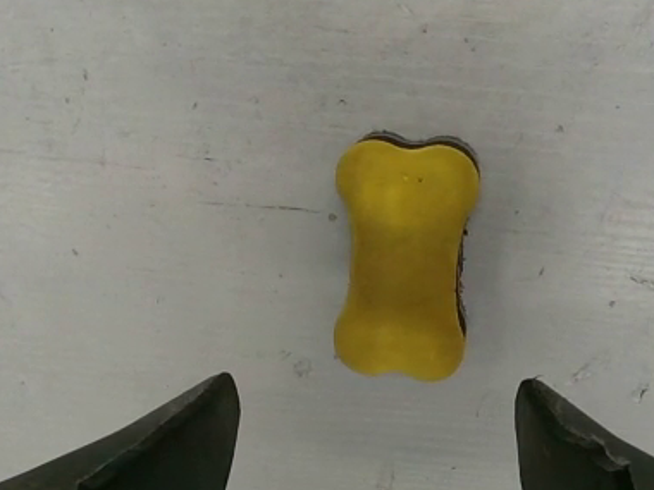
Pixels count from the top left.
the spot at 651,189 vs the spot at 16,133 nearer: the spot at 651,189
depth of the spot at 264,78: 20.7 cm
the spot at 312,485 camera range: 25.0 cm
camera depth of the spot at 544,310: 20.9 cm
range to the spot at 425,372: 20.4 cm
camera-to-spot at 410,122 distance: 20.1 cm
